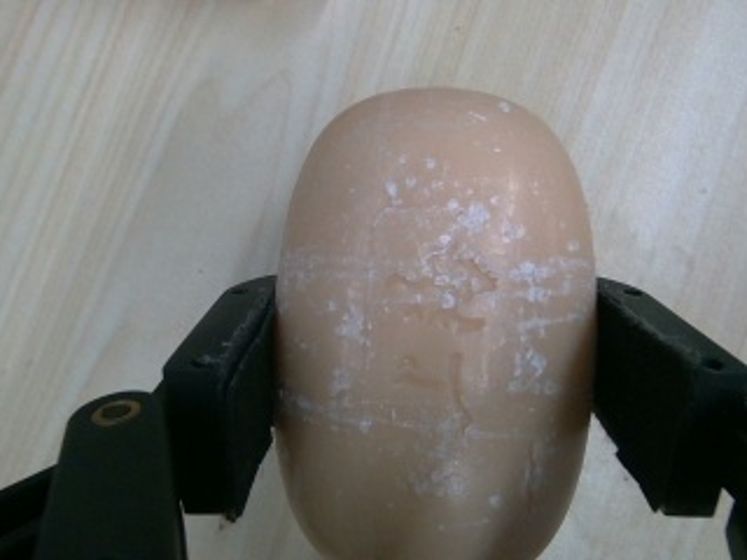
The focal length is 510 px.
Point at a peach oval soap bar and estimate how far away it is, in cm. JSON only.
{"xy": [435, 334], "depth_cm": 7.3}
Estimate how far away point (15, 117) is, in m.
0.15
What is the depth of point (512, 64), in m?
0.15
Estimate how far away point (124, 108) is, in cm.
15.3
